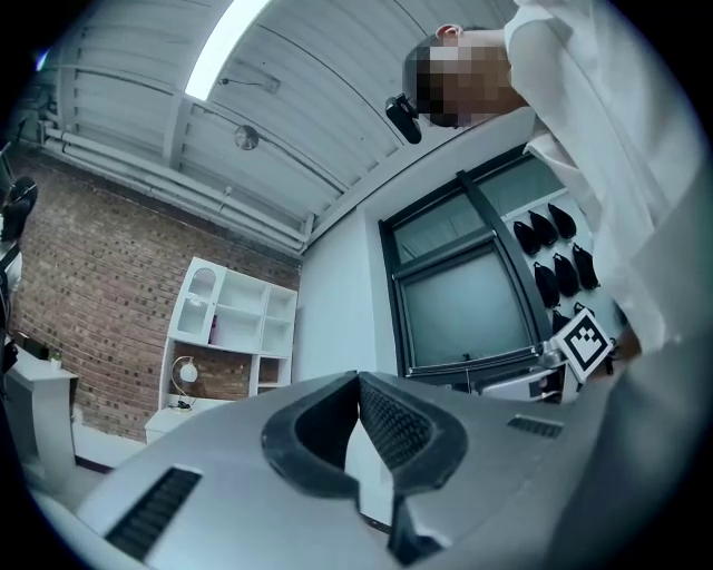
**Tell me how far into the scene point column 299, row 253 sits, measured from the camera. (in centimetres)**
214 centimetres

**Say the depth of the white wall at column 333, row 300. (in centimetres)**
155 centimetres

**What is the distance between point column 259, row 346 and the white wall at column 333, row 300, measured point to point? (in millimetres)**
782 millimetres

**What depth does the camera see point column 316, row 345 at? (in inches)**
60 inches

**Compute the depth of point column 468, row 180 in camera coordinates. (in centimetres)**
119 centimetres

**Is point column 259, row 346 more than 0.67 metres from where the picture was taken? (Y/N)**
Y

